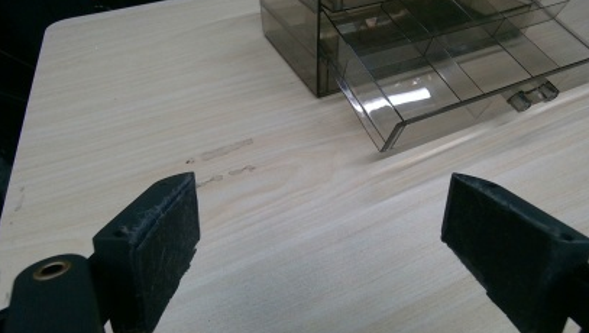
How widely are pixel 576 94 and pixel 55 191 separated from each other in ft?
1.361

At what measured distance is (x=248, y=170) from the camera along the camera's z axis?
0.220 meters

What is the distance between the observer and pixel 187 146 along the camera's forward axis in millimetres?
237

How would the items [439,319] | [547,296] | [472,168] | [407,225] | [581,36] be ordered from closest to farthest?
[547,296] < [439,319] < [407,225] < [472,168] < [581,36]

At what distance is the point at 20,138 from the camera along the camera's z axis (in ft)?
0.812

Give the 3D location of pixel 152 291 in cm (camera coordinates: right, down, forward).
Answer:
(-3.2, 2.8, 7.0)

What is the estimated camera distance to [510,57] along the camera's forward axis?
0.997 feet

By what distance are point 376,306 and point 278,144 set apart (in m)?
0.129

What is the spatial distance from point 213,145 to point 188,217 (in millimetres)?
154

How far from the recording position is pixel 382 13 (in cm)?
25.3

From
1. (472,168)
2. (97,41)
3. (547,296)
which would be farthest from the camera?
(97,41)

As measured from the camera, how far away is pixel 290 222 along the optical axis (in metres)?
0.192

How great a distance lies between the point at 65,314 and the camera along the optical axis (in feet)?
0.163

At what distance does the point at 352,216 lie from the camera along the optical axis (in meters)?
0.194

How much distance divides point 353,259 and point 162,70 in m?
0.256

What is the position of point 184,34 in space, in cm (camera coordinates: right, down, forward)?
(-12.6, -15.1, 35.6)

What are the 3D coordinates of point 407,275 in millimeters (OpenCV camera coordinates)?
(61, 59, 168)

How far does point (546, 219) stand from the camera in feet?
0.226

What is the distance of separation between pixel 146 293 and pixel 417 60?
29.9 cm

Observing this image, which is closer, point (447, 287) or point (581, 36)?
point (447, 287)

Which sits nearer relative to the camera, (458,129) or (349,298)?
(349,298)

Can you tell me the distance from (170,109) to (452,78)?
0.827 ft
